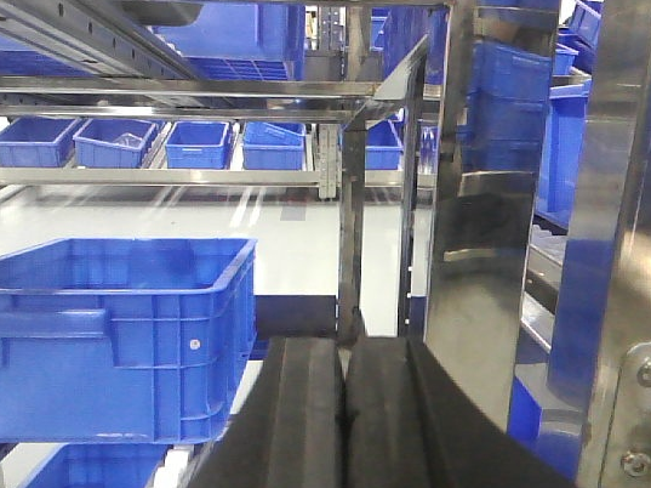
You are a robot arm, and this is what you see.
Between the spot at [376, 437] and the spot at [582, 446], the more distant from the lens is the spot at [582, 446].
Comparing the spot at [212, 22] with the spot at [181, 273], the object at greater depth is the spot at [181, 273].
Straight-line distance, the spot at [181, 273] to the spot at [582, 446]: 785 millimeters.
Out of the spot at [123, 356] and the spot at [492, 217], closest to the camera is the spot at [492, 217].
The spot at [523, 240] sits 291 millimeters from the camera.
